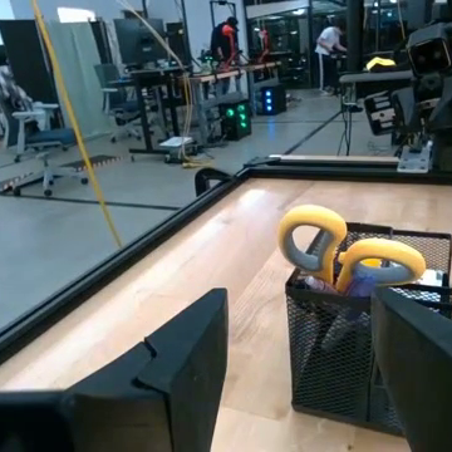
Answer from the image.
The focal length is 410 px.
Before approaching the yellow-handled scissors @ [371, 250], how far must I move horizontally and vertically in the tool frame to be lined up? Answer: right 4.5cm, then down 2.3cm
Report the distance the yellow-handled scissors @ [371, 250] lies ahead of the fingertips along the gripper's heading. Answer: 9.0cm
